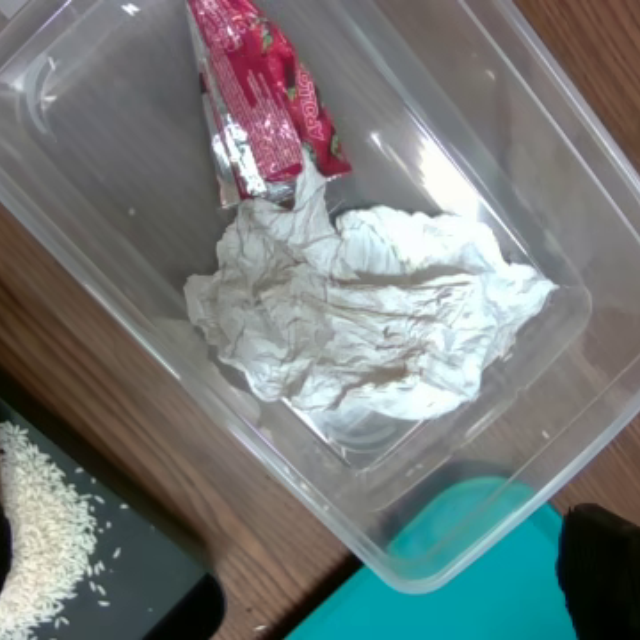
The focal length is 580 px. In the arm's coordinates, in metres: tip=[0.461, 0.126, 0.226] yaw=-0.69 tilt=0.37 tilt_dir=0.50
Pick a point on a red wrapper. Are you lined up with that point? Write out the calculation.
Red wrapper: pixel (271, 121)
Going straight down, the gripper lands at: (229, 348)
Error right in the image ≈ 0.019 m
Error up in the image ≈ 0.107 m
Image right, in the arm's axes = (cos(yaw), sin(yaw)) = (cos(-0.69), sin(-0.69)) = (0.771, -0.637)
Image up, in the arm's axes = (-sin(yaw), cos(yaw)) = (0.637, 0.771)
Move = error right × image right + error up × image up = 0.019 × (0.771, -0.637) + 0.107 × (0.637, 0.771) = (0.083, 0.070) m
New position = tip + move = (0.461, 0.126) + (0.083, 0.070) = (0.544, 0.196) m
Distance to move = √(0.083² + 0.070²) = 0.109 m
Lined up (within 0.02 m)? 0.109 ≥ 0.02, so no
